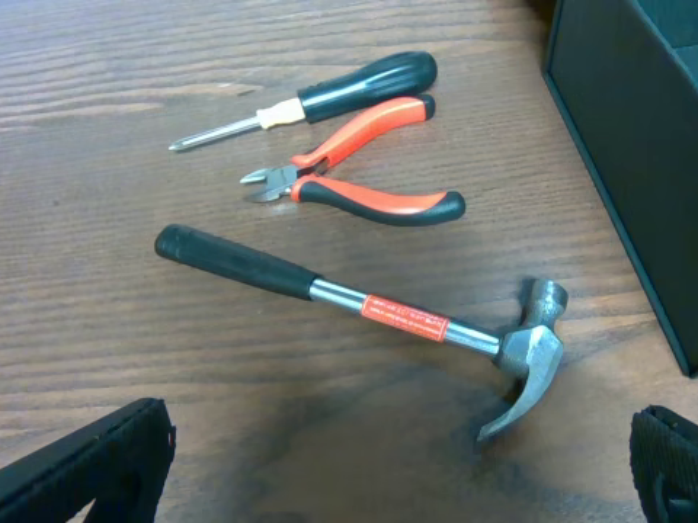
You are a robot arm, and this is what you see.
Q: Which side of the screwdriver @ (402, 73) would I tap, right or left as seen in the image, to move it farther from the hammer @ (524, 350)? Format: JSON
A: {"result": "right"}
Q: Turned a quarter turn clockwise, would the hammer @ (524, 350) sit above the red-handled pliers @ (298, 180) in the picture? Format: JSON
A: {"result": "no"}
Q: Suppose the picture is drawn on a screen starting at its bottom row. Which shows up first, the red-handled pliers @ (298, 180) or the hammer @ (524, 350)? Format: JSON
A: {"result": "the hammer"}
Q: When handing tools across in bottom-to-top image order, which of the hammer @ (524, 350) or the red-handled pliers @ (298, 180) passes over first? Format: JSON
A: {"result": "the hammer"}
